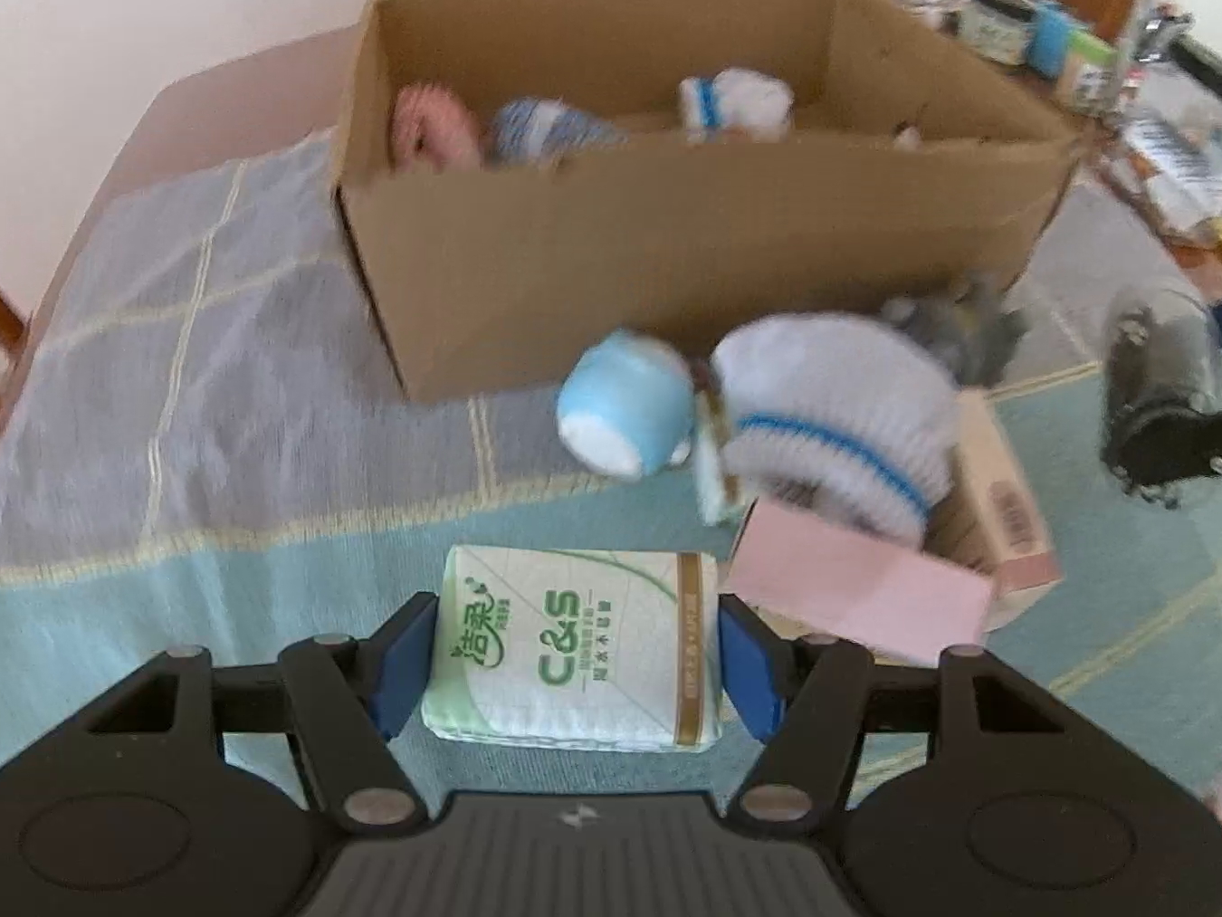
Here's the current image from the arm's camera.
> Judging by the image, how wide do you think the green-and-white tissue pack is? Report lengths in cm.
5.6 centimeters.
> In this image, which is closer: the green-and-white tissue pack or the open brown cardboard box?
The green-and-white tissue pack.
